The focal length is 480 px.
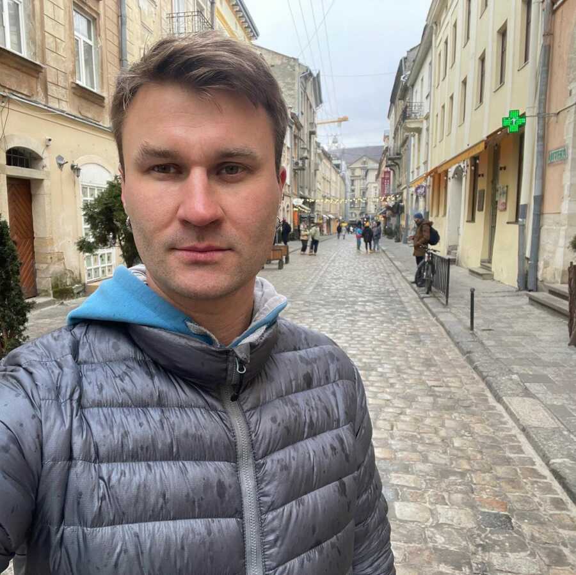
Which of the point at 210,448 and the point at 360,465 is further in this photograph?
the point at 360,465

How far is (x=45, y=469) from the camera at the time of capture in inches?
36.4

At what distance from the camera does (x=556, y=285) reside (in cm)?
1012

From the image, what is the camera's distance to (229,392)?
1179mm

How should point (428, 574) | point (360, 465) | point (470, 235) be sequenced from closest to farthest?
1. point (360, 465)
2. point (428, 574)
3. point (470, 235)

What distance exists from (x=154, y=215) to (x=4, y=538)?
691 millimetres

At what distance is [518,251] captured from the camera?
459 inches

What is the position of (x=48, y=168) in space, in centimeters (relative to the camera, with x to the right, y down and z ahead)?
(-526, -261, 1054)

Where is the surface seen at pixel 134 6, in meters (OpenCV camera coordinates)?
(-4.61, -8.42, 14.38)

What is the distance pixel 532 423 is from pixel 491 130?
1273 centimetres

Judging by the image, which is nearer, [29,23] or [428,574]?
[428,574]

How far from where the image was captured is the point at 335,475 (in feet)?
4.21

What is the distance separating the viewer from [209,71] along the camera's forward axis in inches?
41.9

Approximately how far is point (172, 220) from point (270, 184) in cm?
26

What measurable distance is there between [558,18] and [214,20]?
16615 mm

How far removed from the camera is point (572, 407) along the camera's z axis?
4727mm

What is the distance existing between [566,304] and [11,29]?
1186cm

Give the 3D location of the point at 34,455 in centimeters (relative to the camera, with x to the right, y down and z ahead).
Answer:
(-48, 32, 92)

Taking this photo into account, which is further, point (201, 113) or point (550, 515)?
point (550, 515)

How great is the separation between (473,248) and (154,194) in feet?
58.4

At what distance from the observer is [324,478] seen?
1.25 metres

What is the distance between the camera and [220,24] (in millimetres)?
24938

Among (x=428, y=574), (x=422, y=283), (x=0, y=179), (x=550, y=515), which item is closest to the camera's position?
(x=428, y=574)
